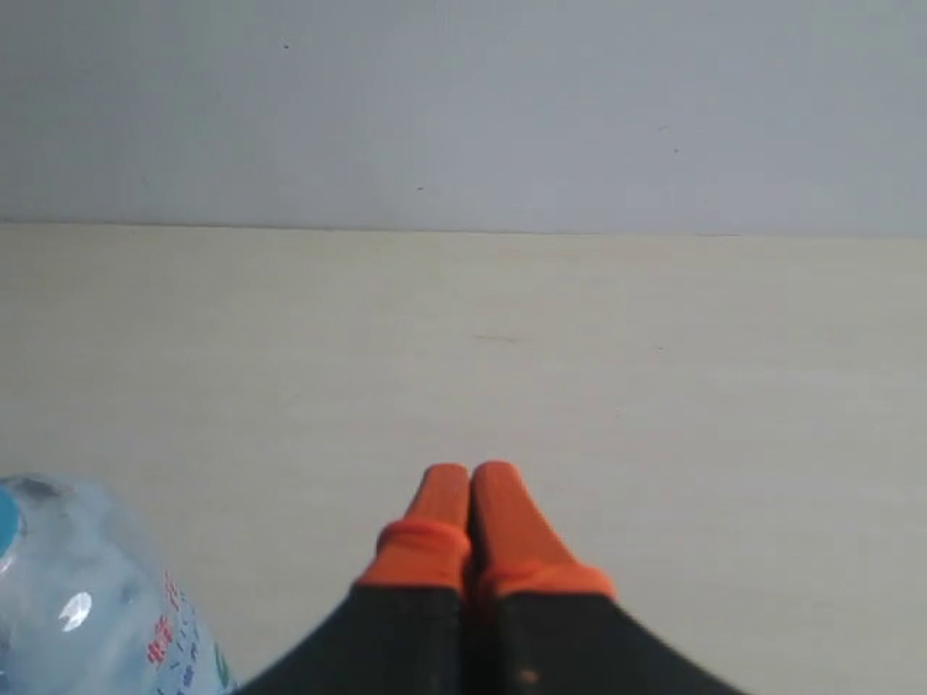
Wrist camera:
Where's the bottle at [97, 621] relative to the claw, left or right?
Left
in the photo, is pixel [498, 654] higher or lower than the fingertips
Lower
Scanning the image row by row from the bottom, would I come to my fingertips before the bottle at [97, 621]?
No
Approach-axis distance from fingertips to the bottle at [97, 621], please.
60 millimetres
